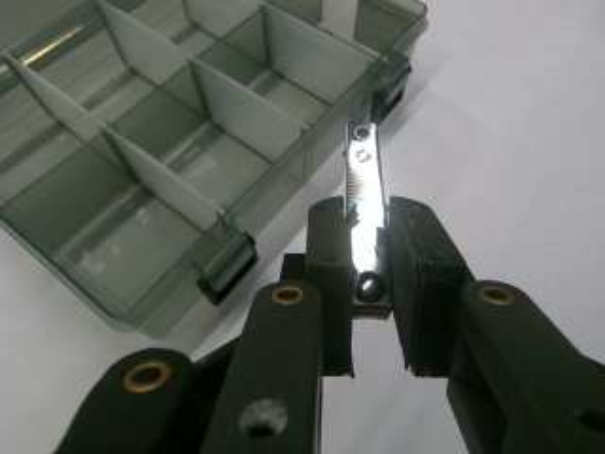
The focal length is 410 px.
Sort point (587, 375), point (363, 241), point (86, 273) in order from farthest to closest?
point (86, 273), point (363, 241), point (587, 375)

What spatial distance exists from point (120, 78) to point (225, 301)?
143 mm

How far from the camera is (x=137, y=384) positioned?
0.06 metres

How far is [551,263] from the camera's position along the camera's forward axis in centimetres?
18.2

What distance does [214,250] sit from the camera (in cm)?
14.9

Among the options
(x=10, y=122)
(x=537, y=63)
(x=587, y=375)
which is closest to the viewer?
(x=587, y=375)

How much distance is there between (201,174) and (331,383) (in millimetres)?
114

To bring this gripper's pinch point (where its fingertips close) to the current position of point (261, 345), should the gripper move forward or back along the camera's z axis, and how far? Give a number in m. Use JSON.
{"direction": "back", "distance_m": 0.053}

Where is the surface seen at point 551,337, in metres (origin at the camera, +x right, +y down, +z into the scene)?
(0.037, 0.016, 0.058)

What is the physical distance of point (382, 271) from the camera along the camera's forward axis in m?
0.09

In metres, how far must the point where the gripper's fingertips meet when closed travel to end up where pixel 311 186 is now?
0.09

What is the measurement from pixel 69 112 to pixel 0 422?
125 mm

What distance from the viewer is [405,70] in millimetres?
194

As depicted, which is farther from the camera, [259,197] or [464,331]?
[259,197]

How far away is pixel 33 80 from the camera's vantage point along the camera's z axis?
18.1cm

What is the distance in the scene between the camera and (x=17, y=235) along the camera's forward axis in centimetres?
14.4

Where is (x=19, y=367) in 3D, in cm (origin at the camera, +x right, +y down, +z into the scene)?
(-11.0, 5.5, 16.5)

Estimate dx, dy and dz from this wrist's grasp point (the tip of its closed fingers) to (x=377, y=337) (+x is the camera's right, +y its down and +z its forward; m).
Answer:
(0.015, 0.038, 0.055)

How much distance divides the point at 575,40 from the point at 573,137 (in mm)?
80

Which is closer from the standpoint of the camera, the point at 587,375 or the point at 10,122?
the point at 587,375

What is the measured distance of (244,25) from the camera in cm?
19.5

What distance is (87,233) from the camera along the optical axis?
0.619ft

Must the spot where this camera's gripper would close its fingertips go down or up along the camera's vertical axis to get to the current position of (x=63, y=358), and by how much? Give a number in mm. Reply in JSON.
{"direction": "down", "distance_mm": 44}

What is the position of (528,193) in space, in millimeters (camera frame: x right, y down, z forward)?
(113, -17, 199)

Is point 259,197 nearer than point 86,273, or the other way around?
point 259,197

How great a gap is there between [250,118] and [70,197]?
8.2 centimetres

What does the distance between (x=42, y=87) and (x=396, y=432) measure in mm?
203
